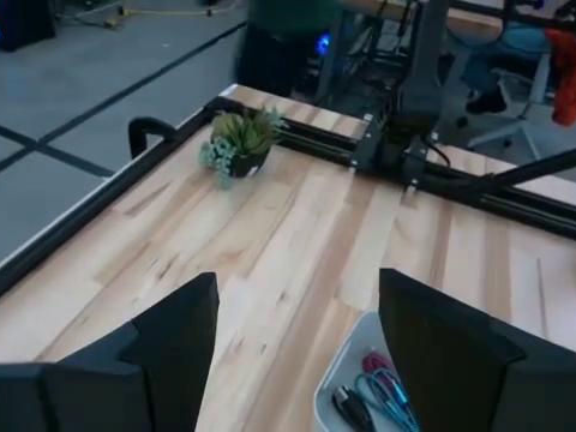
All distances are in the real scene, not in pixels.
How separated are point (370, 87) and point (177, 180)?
7.561ft

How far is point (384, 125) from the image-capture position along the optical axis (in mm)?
682

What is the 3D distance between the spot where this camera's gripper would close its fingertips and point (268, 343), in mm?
363

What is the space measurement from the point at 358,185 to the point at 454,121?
2322 millimetres

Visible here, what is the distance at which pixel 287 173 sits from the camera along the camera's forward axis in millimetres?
696

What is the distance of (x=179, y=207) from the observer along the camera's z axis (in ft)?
1.953

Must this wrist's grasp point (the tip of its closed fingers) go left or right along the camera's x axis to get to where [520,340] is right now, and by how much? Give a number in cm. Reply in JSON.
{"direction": "right", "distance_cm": 3.7}

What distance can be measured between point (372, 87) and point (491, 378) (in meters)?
2.794

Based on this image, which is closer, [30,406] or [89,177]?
[30,406]

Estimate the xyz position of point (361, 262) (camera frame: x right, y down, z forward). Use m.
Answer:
(0.104, 0.066, 0.563)

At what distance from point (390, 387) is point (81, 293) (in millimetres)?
374

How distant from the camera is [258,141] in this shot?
607 millimetres

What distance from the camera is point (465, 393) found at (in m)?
0.070

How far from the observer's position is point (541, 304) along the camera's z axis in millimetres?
551

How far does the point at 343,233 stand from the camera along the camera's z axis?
1.975 feet

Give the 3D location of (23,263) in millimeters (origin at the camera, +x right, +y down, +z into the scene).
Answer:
(-333, 59, 462)

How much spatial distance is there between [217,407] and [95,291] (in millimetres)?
210

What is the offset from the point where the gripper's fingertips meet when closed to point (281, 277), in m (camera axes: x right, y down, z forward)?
(-0.012, 0.063, 0.413)

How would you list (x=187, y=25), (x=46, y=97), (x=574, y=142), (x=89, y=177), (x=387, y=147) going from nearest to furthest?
(x=387, y=147)
(x=89, y=177)
(x=46, y=97)
(x=574, y=142)
(x=187, y=25)

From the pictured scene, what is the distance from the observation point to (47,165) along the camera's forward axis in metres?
1.891

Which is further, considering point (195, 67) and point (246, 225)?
point (195, 67)

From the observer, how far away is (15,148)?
1.954 m

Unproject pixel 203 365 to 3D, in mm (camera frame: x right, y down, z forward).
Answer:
(-19, 34, 87)

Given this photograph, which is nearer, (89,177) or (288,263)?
(288,263)

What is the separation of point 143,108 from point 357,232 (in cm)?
216.2

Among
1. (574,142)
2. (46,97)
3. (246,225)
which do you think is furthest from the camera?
(574,142)

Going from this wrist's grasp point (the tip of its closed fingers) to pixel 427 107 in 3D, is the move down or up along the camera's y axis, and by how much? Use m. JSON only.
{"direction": "up", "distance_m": 0.190}
